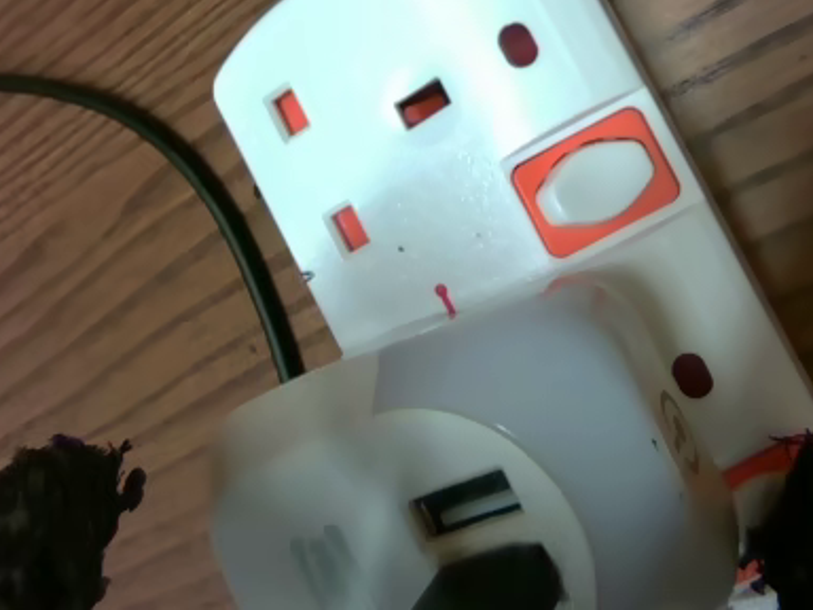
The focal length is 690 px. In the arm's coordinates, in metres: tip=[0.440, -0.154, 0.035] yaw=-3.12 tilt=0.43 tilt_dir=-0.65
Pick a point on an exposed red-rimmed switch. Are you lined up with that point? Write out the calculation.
Exposed red-rimmed switch: pixel (593, 185)
Spot straight below the gripper: (451, 478)
Gap right in the image ≈ 0.015 m
Gap up in the image ≈ 0.040 m
Image right, in the arm's axes = (cos(yaw), sin(yaw)) = (cos(-3.12), sin(-3.12)) = (-1.000, -0.022)
Image up, in the arm's axes = (-sin(yaw), cos(yaw)) = (0.022, -1.000)
Move = gap right · image right + gap up · image up = 0.015 · (-1.000, -0.022) + 0.040 · (0.022, -1.000) = (-0.014, -0.040) m
New position = tip + move = (0.440, -0.154) + (-0.014, -0.040) = (0.426, -0.194) m
Length of the move = √((-0.014)² + (-0.040)²) = 0.042 m
Lined up (within 0.02 m)? 0.042 ≥ 0.02, so no
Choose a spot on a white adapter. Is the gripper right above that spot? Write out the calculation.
White adapter: pixel (416, 441)
Spot straight below the gripper: (451, 478)
Gap right in the image ≈ 0.001 m
Gap up in the image ≈ 0.013 m
Image right, in the arm's axes = (cos(yaw), sin(yaw)) = (cos(-3.12), sin(-3.12)) = (-1.000, -0.022)
Image up, in the arm's axes = (-sin(yaw), cos(yaw)) = (0.022, -1.000)
Move = gap right · image right + gap up · image up = 0.001 · (-1.000, -0.022) + 0.013 · (0.022, -1.000) = (-0.001, -0.013) m
New position = tip + move = (0.440, -0.154) + (-0.001, -0.013) = (0.439, -0.167) m
Length of the move = √((-0.001)² + (-0.013)²) = 0.013 m
Lined up (within 0.02 m)? 0.013 < 0.02, so yes
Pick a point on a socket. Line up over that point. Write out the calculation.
Socket: pixel (481, 123)
Spot straight below the gripper: (451, 478)
Gap right in the image ≈ -0.002 m
Gap up in the image ≈ 0.048 m
Image right, in the arm's axes = (cos(yaw), sin(yaw)) = (cos(-3.12), sin(-3.12)) = (-1.000, -0.022)
Image up, in the arm's axes = (-sin(yaw), cos(yaw)) = (0.022, -1.000)
Move = gap right · image right + gap up · image up = -0.002 · (-1.000, -0.022) + 0.048 · (0.022, -1.000) = (0.003, -0.048) m
New position = tip + move = (0.440, -0.154) + (0.003, -0.048) = (0.443, -0.202) m
Length of the move = √(0.003² + (-0.048)²) = 0.048 m
Lined up already (within 0.02 m)? 0.048 ≥ 0.02, so no
